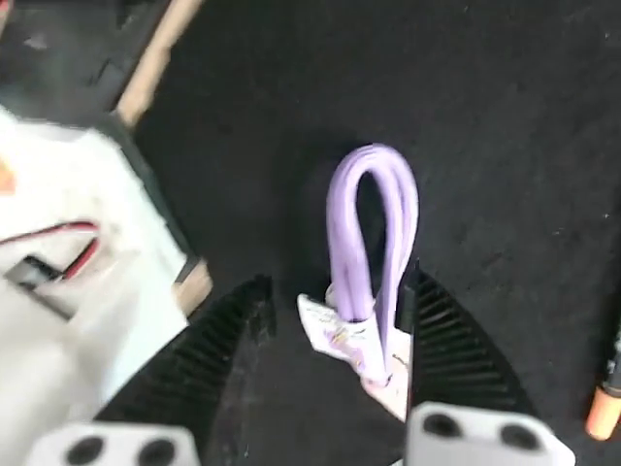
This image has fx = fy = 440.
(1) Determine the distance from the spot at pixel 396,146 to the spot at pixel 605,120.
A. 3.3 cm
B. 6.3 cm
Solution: B
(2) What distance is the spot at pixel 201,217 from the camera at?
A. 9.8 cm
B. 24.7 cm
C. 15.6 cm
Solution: C
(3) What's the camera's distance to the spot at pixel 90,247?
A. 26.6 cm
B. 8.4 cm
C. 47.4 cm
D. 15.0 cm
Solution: D
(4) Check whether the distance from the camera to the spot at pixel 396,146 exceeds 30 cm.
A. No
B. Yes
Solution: A
